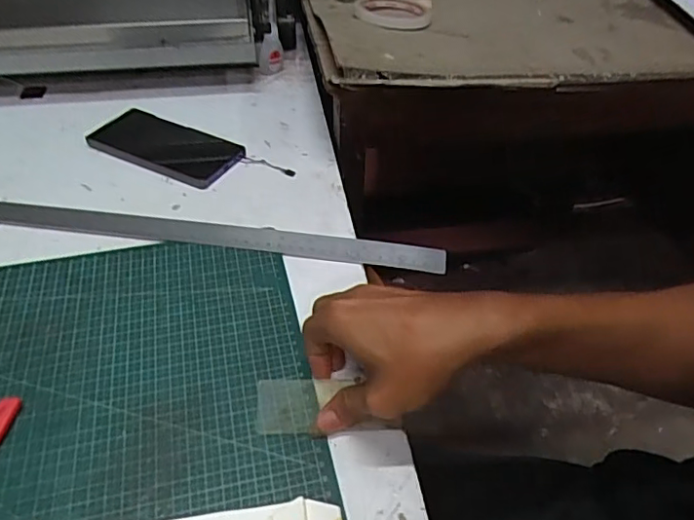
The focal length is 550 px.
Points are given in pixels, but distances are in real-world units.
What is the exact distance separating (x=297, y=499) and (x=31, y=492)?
165 mm

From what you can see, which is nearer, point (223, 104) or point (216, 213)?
point (216, 213)

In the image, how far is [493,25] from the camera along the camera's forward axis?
74.5cm

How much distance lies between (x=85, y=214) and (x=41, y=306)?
124 mm

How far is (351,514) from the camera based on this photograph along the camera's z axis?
33.3cm

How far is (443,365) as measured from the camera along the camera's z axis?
31.8 centimetres

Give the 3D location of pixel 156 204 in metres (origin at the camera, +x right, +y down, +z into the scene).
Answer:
(-0.192, -0.056, 0.556)

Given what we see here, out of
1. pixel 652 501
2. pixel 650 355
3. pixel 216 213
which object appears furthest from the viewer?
pixel 216 213

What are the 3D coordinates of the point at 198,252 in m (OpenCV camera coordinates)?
(-0.134, -0.007, 0.499)

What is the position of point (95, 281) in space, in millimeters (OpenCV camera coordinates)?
(-215, 19, 471)

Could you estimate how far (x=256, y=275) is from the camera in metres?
0.479

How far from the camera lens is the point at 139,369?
0.406m

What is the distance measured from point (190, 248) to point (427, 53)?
0.325 m

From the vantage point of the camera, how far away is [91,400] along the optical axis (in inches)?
15.24

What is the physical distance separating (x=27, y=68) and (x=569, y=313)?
73.5cm

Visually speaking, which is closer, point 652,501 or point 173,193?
point 652,501

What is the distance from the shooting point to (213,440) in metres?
0.366

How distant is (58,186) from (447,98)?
418 millimetres

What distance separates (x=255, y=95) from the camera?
73.8 cm

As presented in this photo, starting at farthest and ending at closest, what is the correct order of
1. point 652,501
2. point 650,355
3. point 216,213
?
point 216,213, point 652,501, point 650,355

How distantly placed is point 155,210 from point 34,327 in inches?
6.39

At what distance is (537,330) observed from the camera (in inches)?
12.49

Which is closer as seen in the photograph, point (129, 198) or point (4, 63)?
point (129, 198)
